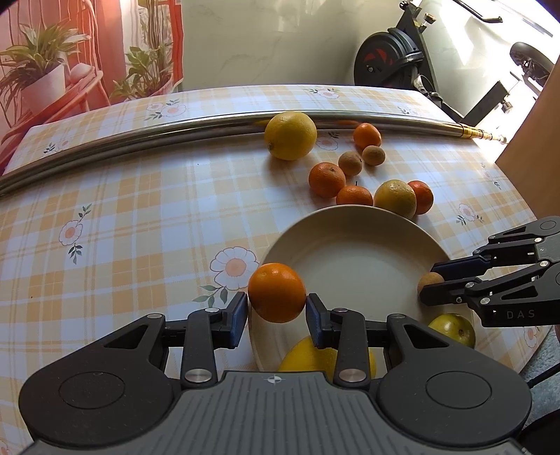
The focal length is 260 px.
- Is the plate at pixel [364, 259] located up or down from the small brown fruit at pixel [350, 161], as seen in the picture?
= down
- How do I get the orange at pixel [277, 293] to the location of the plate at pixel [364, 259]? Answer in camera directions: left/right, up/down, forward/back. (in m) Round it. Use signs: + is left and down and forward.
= -0.08, -0.01, 0.09
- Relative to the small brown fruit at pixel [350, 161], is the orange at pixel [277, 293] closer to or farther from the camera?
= closer
